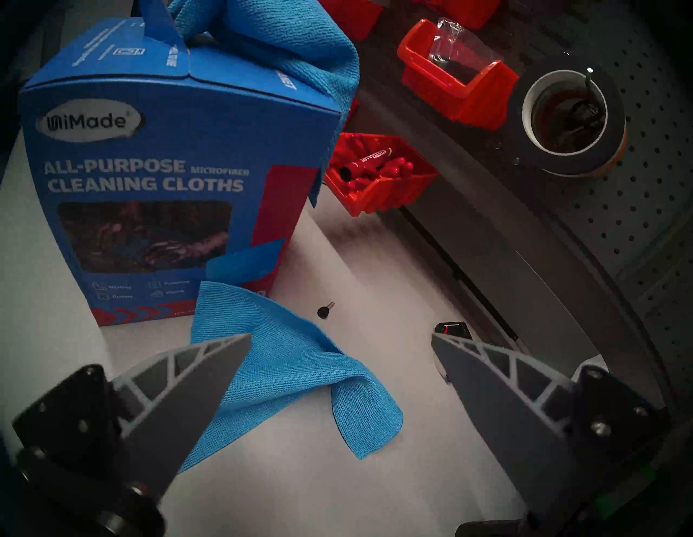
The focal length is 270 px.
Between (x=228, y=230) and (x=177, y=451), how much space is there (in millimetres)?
163

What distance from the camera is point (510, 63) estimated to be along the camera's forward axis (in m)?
0.297

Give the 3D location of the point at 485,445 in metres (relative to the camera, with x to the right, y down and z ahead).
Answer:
(0.195, 0.243, 0.316)

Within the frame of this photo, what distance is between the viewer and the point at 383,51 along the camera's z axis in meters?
0.434

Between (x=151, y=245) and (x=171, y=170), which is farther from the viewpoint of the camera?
(x=151, y=245)

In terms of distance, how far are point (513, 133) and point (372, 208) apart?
0.189 metres

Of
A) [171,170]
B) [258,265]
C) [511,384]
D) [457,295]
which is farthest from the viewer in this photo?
[457,295]

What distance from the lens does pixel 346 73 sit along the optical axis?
18.0cm

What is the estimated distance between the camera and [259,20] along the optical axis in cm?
13.5

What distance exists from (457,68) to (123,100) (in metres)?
0.316

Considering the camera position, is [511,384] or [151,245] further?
[151,245]

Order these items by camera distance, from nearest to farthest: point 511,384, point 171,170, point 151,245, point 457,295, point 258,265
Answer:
1. point 511,384
2. point 171,170
3. point 151,245
4. point 258,265
5. point 457,295

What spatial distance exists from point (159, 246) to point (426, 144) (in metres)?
0.422

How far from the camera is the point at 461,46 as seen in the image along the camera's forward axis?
24.7 cm

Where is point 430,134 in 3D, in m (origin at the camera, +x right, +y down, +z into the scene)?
(0.148, -0.222, 0.424)

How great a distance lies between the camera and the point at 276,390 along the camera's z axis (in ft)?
0.774

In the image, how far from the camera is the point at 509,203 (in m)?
0.364

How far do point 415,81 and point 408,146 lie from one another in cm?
15.1

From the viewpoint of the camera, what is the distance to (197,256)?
0.207 m

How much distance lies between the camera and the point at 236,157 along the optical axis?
0.503 feet

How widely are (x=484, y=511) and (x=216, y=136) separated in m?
0.464

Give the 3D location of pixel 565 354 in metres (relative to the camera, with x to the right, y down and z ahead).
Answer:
(0.306, 0.120, 0.314)

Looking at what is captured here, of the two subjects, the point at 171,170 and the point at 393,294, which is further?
the point at 393,294
